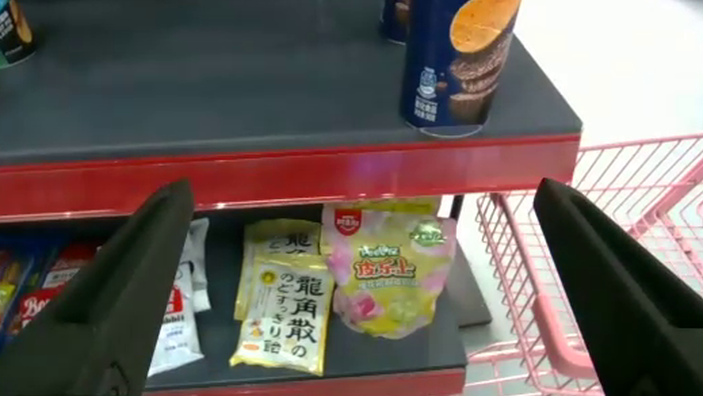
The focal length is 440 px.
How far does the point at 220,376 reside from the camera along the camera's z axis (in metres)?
0.61

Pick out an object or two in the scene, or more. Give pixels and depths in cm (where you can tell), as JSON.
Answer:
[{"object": "pink wire cart", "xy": [680, 236]}, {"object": "shelf", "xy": [235, 87], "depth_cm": 36.2}]

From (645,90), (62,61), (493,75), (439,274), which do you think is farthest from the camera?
(645,90)

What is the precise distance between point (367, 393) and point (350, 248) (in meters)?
0.23

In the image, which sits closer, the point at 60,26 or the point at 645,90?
the point at 60,26

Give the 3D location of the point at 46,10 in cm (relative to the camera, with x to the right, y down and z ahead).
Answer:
(-33.6, -20.7, 47.9)

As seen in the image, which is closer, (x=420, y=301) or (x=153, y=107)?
(x=153, y=107)

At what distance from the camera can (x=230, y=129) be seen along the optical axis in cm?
31.5

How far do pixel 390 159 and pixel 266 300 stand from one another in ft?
1.40

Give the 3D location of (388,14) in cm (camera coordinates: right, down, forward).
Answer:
(3.3, -16.7, 41.3)

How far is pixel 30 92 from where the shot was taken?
35.8 centimetres

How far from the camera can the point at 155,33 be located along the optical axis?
1.455 feet

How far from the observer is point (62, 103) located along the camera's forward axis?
1.131 ft

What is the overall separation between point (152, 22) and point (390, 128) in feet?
1.02

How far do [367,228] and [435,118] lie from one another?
0.895ft

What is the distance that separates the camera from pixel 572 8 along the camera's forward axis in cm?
234.5

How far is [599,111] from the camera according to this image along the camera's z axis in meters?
1.83

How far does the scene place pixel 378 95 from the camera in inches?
13.77
